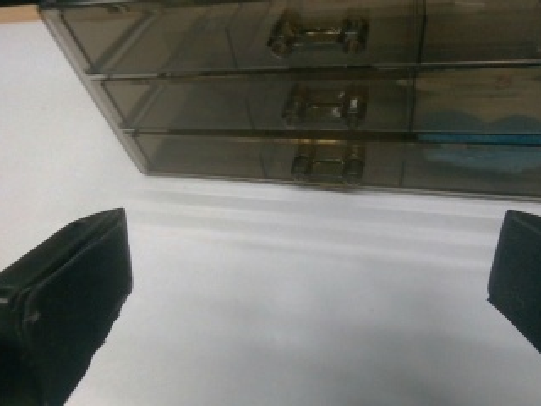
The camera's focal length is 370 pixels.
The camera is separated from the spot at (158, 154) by 0.214 meters.
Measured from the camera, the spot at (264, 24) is 0.139 meters away.
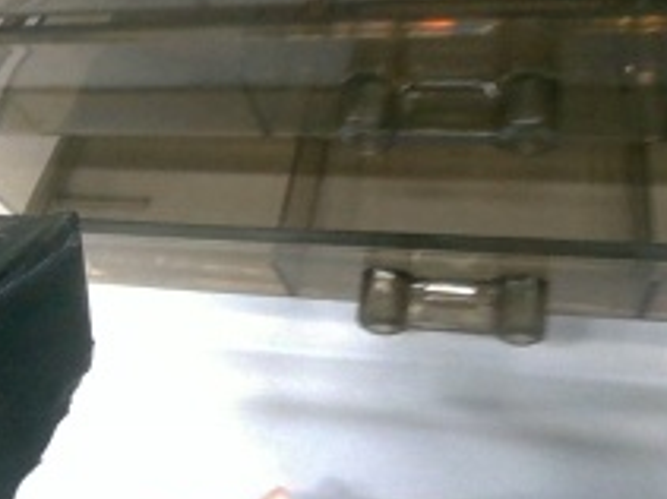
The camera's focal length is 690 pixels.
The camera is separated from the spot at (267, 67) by 0.117 meters.
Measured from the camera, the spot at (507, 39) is 0.101 meters away.
